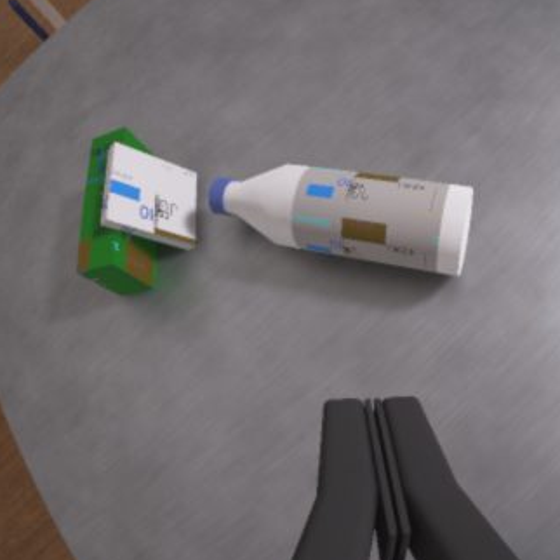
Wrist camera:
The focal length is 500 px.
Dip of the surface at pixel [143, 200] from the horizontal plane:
62 deg
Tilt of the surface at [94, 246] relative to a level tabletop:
0 deg
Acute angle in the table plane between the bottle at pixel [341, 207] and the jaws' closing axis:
17 deg
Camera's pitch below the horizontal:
63 deg
